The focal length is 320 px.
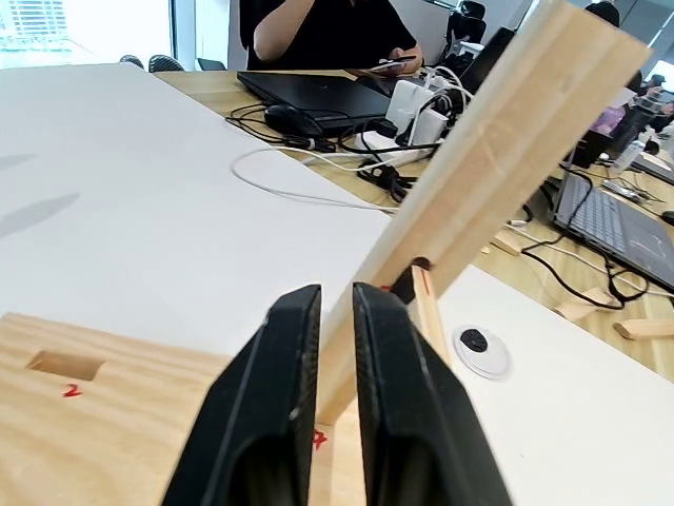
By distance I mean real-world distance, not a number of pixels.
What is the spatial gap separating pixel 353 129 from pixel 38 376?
0.601 m

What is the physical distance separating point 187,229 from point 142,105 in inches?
11.92

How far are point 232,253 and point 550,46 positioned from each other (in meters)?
0.274

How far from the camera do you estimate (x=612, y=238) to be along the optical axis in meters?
0.565

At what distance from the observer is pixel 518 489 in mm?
218

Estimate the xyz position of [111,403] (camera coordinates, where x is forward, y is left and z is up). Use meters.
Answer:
(0.171, 0.121, -0.071)

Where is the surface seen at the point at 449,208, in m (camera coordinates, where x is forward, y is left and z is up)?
(0.119, -0.042, 0.023)

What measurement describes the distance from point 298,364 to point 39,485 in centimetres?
16.8

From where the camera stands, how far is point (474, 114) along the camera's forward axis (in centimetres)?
10.7

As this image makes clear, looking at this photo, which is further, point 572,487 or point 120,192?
point 120,192

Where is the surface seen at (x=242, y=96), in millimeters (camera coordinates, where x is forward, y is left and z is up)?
(634, 185, 345)

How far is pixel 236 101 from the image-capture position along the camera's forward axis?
23.72 inches

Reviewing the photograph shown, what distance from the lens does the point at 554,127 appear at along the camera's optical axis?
0.102 m

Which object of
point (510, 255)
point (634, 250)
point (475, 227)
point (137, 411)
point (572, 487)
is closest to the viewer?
point (475, 227)

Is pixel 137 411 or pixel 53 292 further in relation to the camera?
pixel 53 292

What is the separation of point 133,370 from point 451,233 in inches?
7.39

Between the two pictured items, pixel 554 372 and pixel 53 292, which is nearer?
pixel 53 292

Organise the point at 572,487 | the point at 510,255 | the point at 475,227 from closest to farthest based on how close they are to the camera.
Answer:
the point at 475,227 → the point at 572,487 → the point at 510,255

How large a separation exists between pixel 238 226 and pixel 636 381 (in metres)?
0.443

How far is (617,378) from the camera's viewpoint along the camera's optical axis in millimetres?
320

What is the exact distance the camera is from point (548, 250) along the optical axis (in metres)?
0.496

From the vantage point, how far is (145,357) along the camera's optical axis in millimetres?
190

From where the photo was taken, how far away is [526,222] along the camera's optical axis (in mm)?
544
